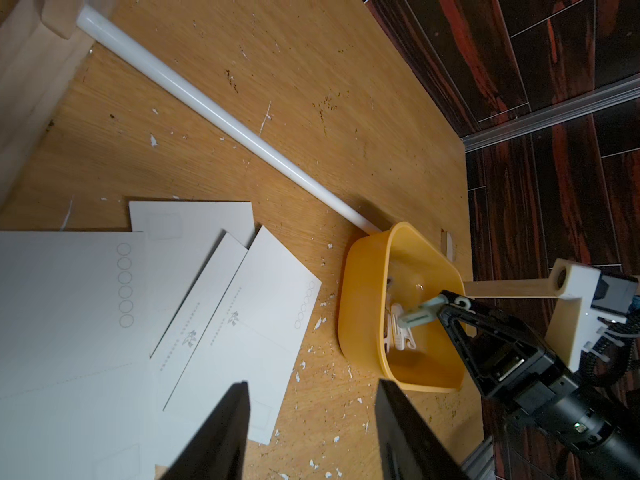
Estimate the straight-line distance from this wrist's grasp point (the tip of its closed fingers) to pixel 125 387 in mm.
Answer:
128

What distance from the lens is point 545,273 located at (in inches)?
25.29

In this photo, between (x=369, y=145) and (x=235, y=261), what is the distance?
27.2 centimetres

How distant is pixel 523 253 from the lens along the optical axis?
679 millimetres

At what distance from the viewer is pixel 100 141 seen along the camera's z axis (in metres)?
0.157

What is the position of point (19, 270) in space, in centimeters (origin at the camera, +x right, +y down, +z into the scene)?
(-14.9, 1.4, 12.6)

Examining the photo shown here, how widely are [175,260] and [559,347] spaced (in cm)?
32.9

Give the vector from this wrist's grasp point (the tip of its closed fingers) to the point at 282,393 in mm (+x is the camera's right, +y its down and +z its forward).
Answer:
(-29, 75, 140)

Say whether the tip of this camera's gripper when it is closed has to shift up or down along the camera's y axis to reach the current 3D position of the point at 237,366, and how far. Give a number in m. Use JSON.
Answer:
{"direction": "down", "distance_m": 0.041}

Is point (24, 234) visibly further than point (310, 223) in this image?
No

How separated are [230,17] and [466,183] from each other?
0.713 m

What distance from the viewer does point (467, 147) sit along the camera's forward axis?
0.798 m

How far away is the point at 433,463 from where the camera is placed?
0.065 metres

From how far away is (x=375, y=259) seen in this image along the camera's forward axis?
27.5 centimetres

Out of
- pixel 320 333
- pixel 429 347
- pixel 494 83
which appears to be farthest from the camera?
pixel 494 83

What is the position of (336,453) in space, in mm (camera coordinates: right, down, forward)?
(16, 205, 275)

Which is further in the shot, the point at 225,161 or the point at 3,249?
the point at 225,161

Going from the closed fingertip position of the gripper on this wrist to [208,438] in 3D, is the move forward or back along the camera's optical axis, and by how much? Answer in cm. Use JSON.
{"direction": "back", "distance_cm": 3.3}

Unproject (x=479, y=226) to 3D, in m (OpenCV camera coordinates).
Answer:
(0.434, -0.034, 0.757)

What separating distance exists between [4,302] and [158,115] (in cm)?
13.2

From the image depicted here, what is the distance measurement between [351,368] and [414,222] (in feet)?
0.888

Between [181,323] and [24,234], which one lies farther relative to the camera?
[181,323]

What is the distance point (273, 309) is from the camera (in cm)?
23.7

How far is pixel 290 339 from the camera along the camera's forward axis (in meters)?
0.247

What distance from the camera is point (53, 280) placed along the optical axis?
0.443ft

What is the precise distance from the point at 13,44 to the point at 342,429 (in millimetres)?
369

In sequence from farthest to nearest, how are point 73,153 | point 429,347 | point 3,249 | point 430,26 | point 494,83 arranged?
point 494,83 > point 430,26 > point 429,347 > point 73,153 > point 3,249
